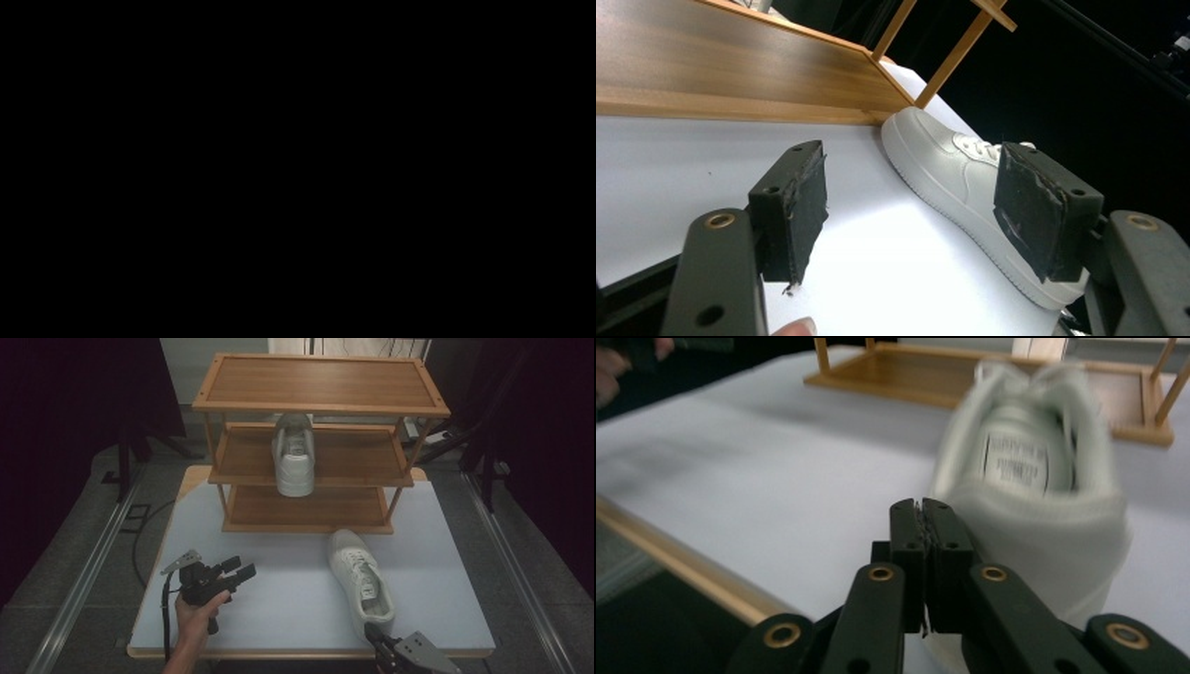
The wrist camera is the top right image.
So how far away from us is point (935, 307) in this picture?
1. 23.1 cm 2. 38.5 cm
1

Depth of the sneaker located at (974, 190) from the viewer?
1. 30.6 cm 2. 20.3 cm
1

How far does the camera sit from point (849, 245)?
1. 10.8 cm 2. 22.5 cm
2

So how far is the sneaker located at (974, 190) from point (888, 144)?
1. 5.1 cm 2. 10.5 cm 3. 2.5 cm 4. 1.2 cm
2

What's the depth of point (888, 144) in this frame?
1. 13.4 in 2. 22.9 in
1

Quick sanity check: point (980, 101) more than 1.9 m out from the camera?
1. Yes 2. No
2

